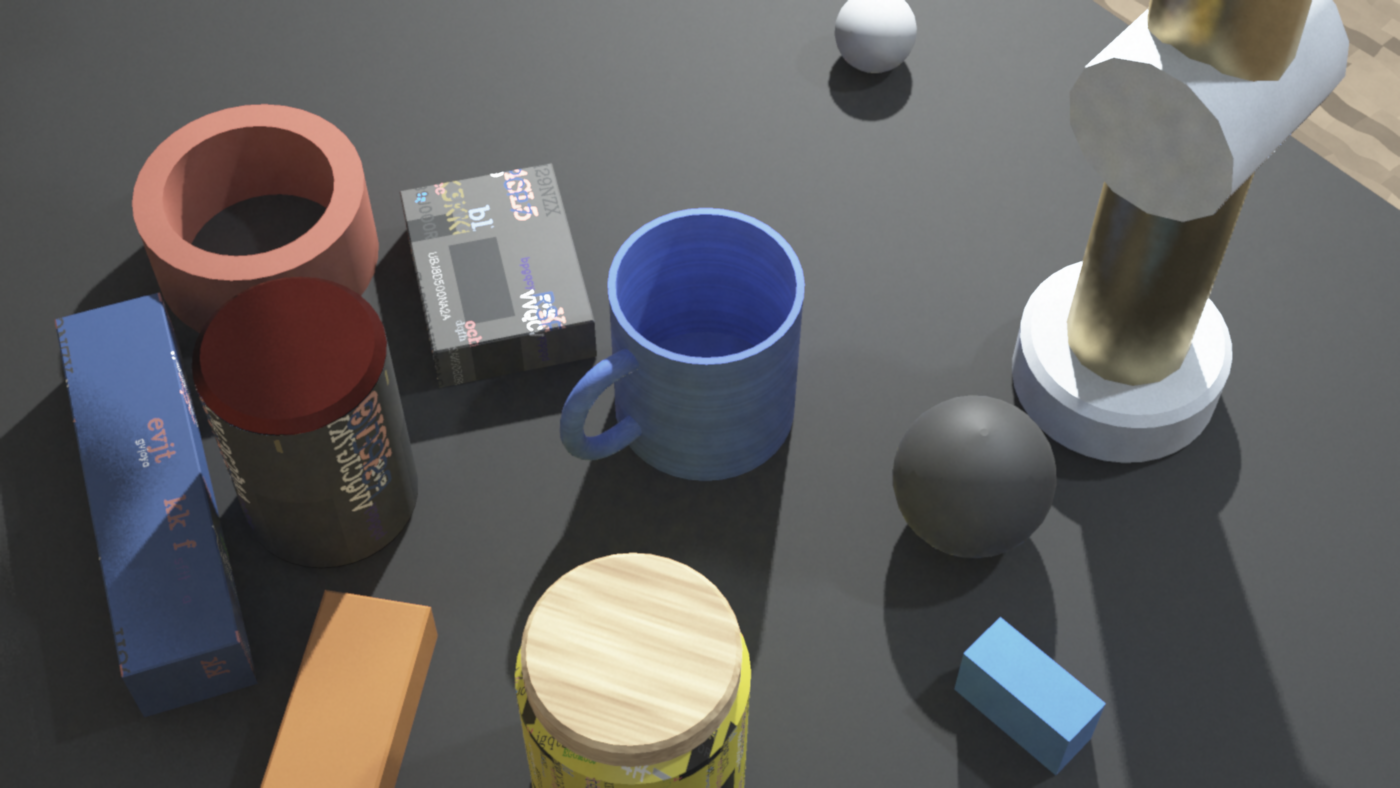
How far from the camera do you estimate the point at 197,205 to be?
0.887 meters

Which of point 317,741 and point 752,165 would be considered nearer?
point 317,741

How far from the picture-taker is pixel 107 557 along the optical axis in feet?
2.477

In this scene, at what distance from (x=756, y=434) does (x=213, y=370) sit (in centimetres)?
22.5

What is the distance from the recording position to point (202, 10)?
979mm

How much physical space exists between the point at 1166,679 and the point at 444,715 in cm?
29.0

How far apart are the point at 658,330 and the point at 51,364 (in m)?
0.273

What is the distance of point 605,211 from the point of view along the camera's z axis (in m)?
0.904

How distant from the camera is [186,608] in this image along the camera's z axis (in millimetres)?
742

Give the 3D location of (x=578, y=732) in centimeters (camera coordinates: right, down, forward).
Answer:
(-4.0, 11.2, 63.0)

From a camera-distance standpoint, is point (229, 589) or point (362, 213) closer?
point (229, 589)

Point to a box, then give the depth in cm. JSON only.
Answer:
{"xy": [153, 507], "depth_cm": 76.8}

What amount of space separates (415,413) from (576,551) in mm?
101

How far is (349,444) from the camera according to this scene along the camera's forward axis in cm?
72.7

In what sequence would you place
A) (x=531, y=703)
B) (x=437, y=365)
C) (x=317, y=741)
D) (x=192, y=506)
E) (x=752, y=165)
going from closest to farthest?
(x=531, y=703), (x=317, y=741), (x=192, y=506), (x=437, y=365), (x=752, y=165)

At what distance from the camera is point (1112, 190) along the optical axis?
708 millimetres

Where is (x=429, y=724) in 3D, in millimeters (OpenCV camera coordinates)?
(-107, 131, 755)

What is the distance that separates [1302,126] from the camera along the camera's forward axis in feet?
7.040
